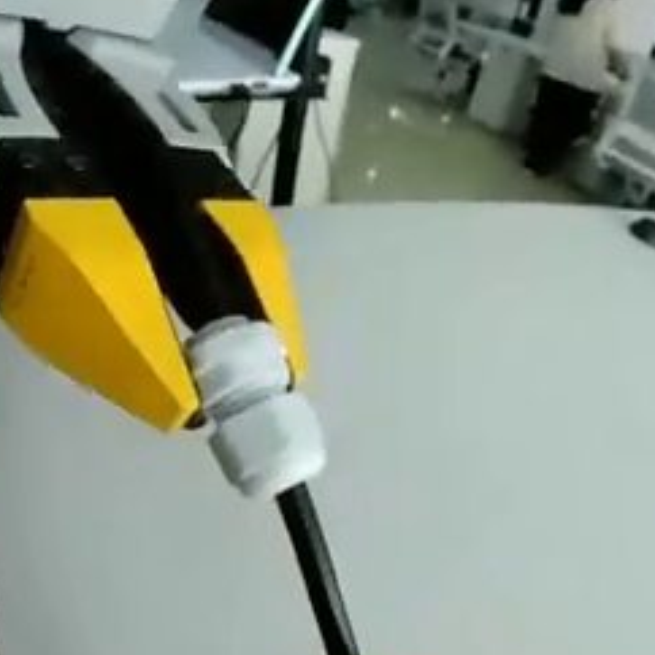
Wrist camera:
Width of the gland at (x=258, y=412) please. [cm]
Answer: Roughly 1.7 centimeters.
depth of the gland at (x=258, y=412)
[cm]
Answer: Roughly 9.7 centimeters.
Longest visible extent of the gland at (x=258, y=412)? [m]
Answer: Roughly 0.032 meters.
